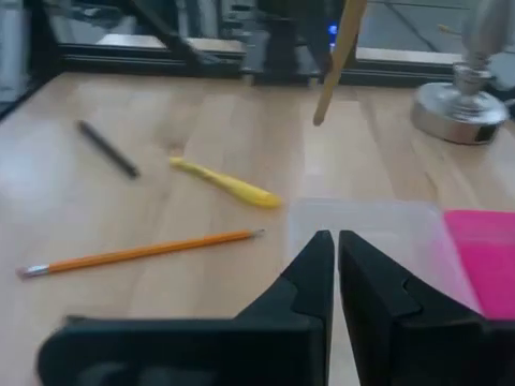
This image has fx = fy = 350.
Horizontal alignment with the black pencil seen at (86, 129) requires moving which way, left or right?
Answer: Left.
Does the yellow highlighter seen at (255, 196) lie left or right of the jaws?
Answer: Left.
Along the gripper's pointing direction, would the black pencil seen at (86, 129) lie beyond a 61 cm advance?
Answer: No.
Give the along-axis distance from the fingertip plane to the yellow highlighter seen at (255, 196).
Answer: ~0.227 m.
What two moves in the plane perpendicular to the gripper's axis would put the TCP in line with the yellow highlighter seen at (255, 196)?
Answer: Left: 0.062 m; down: 0.070 m.
